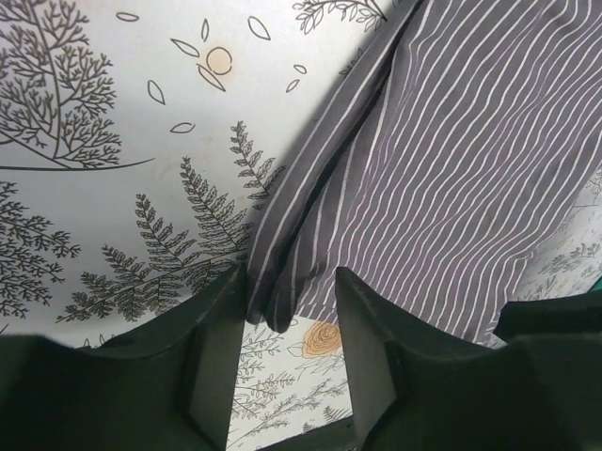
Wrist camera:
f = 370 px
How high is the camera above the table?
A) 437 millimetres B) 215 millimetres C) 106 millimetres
C
